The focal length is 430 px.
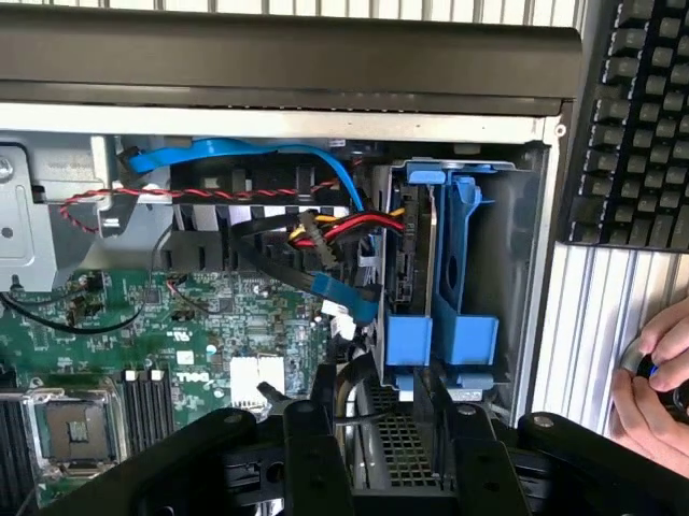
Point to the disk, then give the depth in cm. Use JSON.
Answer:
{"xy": [431, 262], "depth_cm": 20.9}

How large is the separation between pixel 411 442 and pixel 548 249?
0.146 meters

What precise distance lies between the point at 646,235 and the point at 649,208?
0.022 metres

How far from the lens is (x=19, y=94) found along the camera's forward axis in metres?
0.164

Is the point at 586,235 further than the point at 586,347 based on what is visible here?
No

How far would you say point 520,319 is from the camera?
8.22 inches

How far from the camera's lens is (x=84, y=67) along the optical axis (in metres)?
0.161

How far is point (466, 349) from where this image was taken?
0.213 metres

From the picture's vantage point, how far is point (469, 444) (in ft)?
0.290

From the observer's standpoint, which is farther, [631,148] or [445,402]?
[631,148]

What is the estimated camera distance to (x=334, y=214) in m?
0.248

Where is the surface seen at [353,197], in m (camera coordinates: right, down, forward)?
(0.005, -0.037, 0.239)

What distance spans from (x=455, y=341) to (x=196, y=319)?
0.722ft

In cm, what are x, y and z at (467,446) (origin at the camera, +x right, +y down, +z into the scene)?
(2.6, 3.8, 8.7)

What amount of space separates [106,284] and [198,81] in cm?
23.2

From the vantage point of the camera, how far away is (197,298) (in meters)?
0.340

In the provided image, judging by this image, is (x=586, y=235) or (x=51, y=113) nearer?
(x=51, y=113)

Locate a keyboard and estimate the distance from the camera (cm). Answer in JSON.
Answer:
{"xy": [636, 119], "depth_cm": 31.3}

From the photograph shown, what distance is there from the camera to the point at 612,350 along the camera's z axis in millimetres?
393
